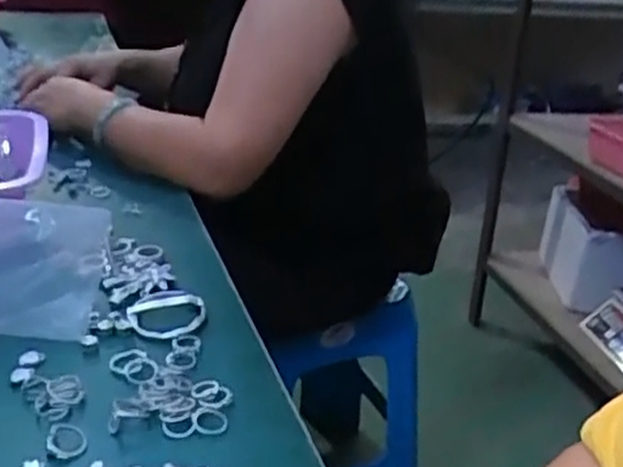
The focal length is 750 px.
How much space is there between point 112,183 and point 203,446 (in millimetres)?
416

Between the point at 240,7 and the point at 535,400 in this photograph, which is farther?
the point at 535,400

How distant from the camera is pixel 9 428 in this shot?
46.5 cm

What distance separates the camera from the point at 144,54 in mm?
956

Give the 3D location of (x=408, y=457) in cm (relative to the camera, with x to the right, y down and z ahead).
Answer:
(15.3, 35.6, 117.8)

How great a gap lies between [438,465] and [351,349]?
2.308ft

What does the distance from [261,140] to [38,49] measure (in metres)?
0.534

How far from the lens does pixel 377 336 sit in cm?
108.9

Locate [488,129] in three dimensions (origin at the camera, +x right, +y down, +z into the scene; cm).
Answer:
(50.7, -29.8, 211.9)

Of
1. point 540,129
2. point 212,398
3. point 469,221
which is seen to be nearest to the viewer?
point 212,398

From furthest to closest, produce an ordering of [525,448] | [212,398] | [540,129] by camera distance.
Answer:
[525,448] > [540,129] > [212,398]

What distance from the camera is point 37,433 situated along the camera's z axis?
46.7 centimetres

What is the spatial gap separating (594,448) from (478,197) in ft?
6.022

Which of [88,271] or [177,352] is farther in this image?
[88,271]

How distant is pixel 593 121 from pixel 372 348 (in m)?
0.606

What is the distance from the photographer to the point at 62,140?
2.863 feet

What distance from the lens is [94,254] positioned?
0.656 meters

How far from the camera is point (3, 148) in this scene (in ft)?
2.723

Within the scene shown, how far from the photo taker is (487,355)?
1.796m

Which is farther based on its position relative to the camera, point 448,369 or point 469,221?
point 469,221

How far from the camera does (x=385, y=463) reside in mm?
1146

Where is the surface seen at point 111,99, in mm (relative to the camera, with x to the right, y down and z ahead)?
(-223, -150, 847)

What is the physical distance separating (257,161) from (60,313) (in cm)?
40.7
